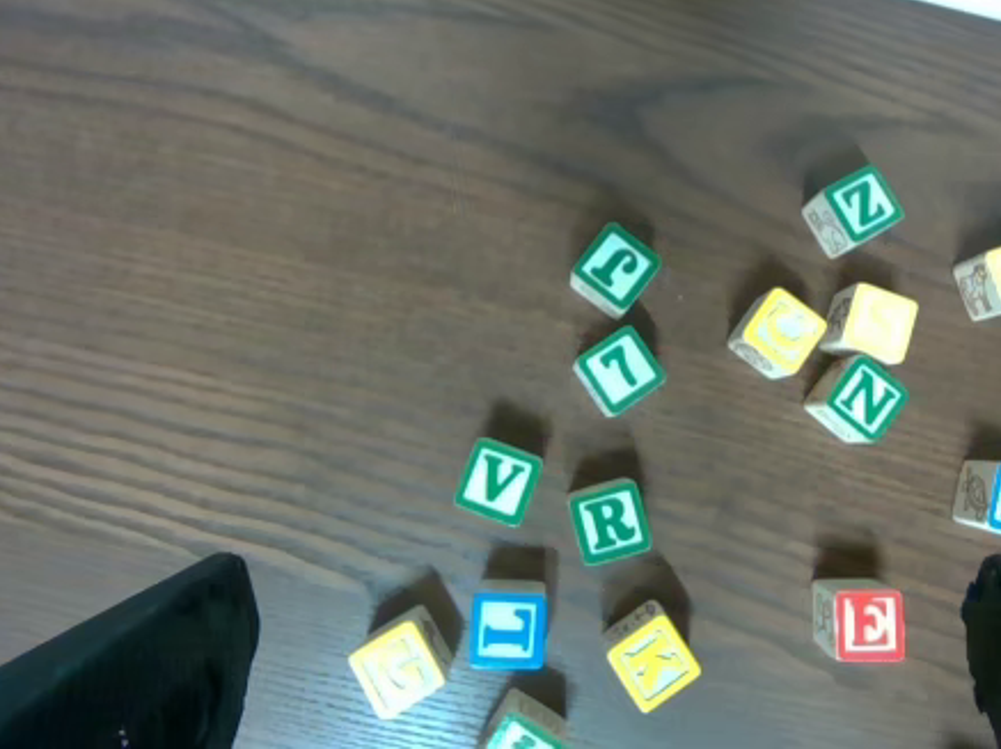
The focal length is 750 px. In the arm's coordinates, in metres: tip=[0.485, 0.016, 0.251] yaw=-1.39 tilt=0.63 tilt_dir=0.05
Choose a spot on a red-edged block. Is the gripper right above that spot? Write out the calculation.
Red-edged block: pixel (860, 633)
Going straight down, the gripper lands at: (547, 500)
Gap right in the image ~ 0.135 m
Gap up in the image ~ -0.055 m
Image right, in the arm's axes = (cos(yaw), sin(yaw)) = (cos(-1.39), sin(-1.39)) = (0.180, -0.984)
Image up, in the arm's axes = (-sin(yaw), cos(yaw)) = (0.984, 0.180)
Move = gap right * image right + gap up * image up = 0.135 * (0.180, -0.984) + (-0.055) * (0.984, 0.180) = (-0.030, -0.143) m
Goal = tip + move = (0.485, 0.016) + (-0.030, -0.143) = (0.455, -0.127) m
Length of the move = sqrt((-0.030)**2 + (-0.143)**2) = 0.146 m
Lined up (within 0.02 m)? 0.146 >= 0.02, so no
